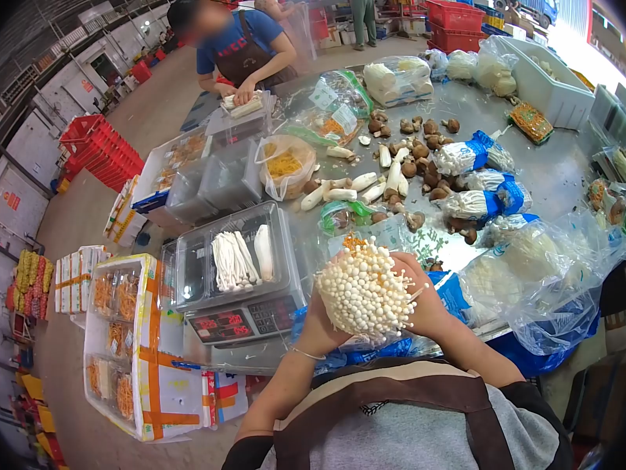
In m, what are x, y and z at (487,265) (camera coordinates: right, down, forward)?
(0.403, 0.071, 0.445)

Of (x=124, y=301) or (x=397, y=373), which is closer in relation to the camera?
(x=397, y=373)

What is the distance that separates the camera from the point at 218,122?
92.0cm

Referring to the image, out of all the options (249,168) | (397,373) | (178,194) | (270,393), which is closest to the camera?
(397,373)

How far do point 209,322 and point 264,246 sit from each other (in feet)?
0.859

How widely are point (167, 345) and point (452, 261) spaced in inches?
33.62

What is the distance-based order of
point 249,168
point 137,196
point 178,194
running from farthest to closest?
point 137,196
point 178,194
point 249,168

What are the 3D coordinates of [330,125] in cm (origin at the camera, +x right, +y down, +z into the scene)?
(6.9, -41.5, 84.5)

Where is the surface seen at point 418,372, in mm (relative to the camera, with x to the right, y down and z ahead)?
(116, 151, 213)

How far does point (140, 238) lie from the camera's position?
79.22 inches

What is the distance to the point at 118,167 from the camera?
229.4 cm

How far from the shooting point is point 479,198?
50.8 centimetres

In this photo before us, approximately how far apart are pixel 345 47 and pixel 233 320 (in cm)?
410.3

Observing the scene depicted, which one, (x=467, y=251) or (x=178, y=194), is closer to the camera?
(x=467, y=251)

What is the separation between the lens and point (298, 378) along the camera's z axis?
0.312 metres

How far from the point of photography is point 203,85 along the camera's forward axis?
3.030 ft

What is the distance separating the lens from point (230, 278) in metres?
0.495

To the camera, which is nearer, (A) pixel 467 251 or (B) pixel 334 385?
(B) pixel 334 385

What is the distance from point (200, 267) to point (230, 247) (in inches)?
4.17

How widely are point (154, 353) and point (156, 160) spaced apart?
3.939ft

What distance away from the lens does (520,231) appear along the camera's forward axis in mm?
388

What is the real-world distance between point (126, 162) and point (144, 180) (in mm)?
2068

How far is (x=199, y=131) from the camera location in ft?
3.727
